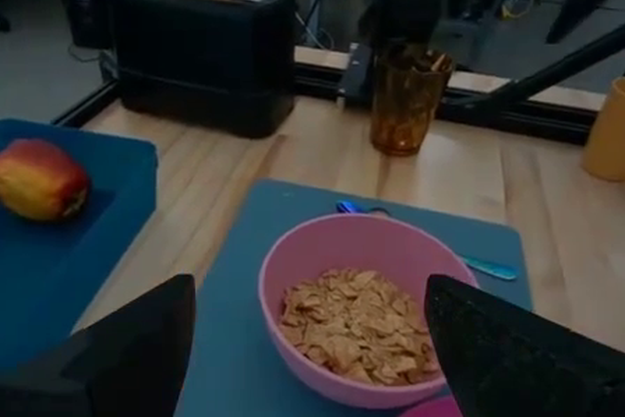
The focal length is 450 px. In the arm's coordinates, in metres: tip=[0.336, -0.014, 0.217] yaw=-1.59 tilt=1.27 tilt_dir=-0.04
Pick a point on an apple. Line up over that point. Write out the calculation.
Apple: at (39, 180)
Spot straight below the gripper: below the image
Error right in the image ≈ -0.219 m
Error up in the image ≈ 0.274 m
Image right, in the arm's axes = (cos(yaw), sin(yaw)) = (cos(-1.59), sin(-1.59)) = (-0.019, -1.000)
Image up, in the arm's axes = (-sin(yaw), cos(yaw)) = (1.000, -0.019)
Move = error right × image right + error up × image up = -0.219 × (-0.019, -1.000) + 0.274 × (1.000, -0.019) = (0.278, 0.214) m
Goal = tip + move = (0.336, -0.014) + (0.278, 0.214) = (0.614, 0.200) m
Length of the move = √(0.278² + 0.214²) = 0.351 m
Lined up to begin with (within 0.02 m)? 0.351 ≥ 0.02, so no
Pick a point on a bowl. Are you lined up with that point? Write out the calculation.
Bowl: at (339, 241)
Spot straight below the gripper: below the image
Error right in the image ≈ 0.051 m
Error up in the image ≈ 0.212 m
Image right, in the arm's axes = (cos(yaw), sin(yaw)) = (cos(-1.59), sin(-1.59)) = (-0.019, -1.000)
Image up, in the arm's axes = (-sin(yaw), cos(yaw)) = (1.000, -0.019)
Move = error right × image right + error up × image up = 0.051 × (-0.019, -1.000) + 0.212 × (1.000, -0.019) = (0.211, -0.055) m
Goal = tip + move = (0.336, -0.014) + (0.211, -0.055) = (0.547, -0.069) m
Length of the move = √(0.211² + (-0.055)²) = 0.218 m
Lined up (within 0.02 m)? 0.218 ≥ 0.02, so no
